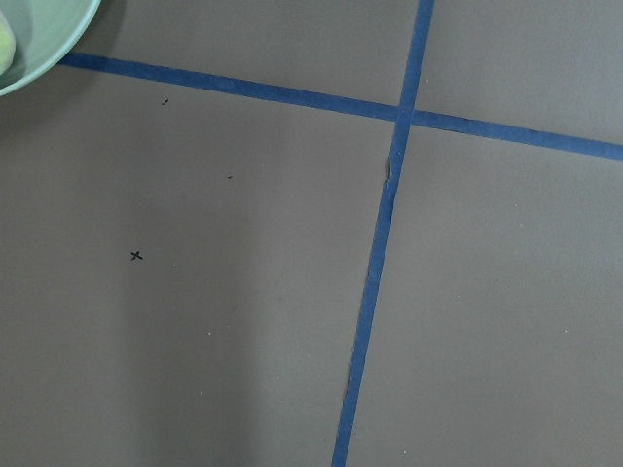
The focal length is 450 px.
**Question:** What's the camera's distance to pixel column 254, row 367? Measure in centimeters.
**Answer:** Approximately 32.4 centimetres.

**Question:** Need depth of pixel column 311, row 264 from the camera. Measure in centimeters.
**Answer:** Depth: 31.6 centimetres.

**Question:** Estimate depth: pixel column 294, row 159. Measure in centimeters.
**Answer:** Estimated at 30.7 centimetres.

**Question:** Based on this photo, what's the distance between pixel column 294, row 159 and pixel column 311, row 264? Measure in centimeters.
**Answer:** Just about 7.4 centimetres.

**Question:** Are the camera and pixel column 237, row 213 separated by more than 40 centimetres? (yes/no)
**Answer:** no

**Question:** what is distance between pixel column 494, row 110 and pixel column 254, row 367
Measure in centimeters.
**Answer:** Approximately 24.4 centimetres.

**Question:** Looking at this photo, what's the depth of pixel column 494, row 110? Measure in centimeters.
**Answer:** Pixel column 494, row 110 sits about 30.4 centimetres away.

